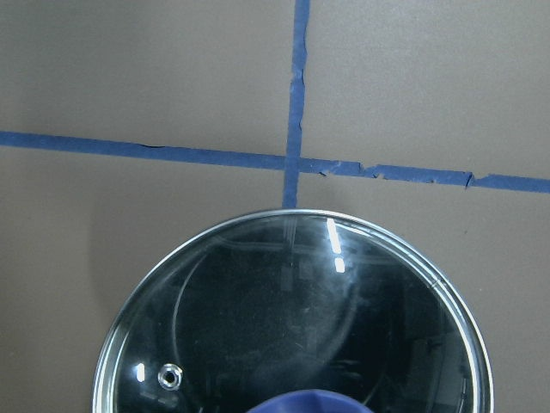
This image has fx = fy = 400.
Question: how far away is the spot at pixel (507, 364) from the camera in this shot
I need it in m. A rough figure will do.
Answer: Around 0.28 m.

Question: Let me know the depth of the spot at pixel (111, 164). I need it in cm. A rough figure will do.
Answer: Around 27 cm.

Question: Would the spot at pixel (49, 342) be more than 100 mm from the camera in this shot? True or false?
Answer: True.

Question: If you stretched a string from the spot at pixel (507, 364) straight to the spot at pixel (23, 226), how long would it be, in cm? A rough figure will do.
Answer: Around 35 cm.

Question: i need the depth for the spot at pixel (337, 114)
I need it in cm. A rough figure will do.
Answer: Around 27 cm.

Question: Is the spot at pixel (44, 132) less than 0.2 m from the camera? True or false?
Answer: False.

